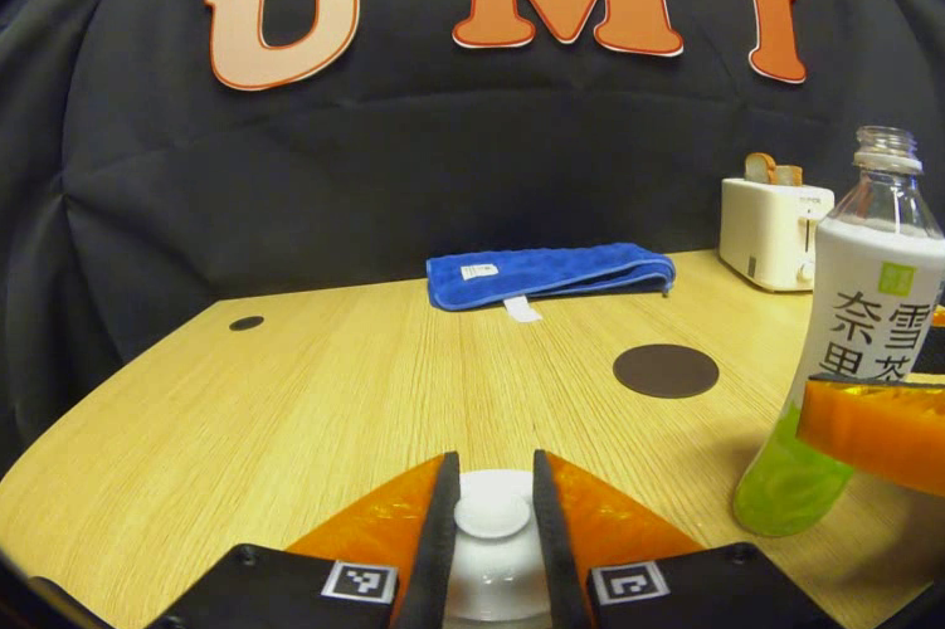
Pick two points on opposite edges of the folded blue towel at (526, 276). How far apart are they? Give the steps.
Physical span ~ 35.1 cm
Endpoints: (426, 285), (673, 264)
Span in the image = sqrt((673 - 426)**2 + (285 - 264)**2) = 248 px
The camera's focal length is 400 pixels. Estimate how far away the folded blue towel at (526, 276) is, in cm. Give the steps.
Depth = focal length * physical span / span in the image = 400 * 35.1 / 248 = 56.6 cm
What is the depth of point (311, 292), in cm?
64.7
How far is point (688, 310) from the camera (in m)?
0.445
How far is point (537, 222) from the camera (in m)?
0.618
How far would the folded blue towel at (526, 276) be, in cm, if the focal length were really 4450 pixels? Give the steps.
Depth = focal length * physical span / span in the image = 4450 * 35.1 / 248 = 629.8 cm
